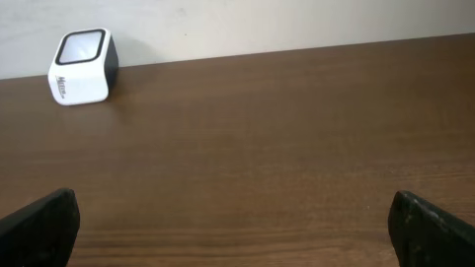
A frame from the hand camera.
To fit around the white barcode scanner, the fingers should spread 111 millimetres.
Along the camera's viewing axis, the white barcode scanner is 498 millimetres out.
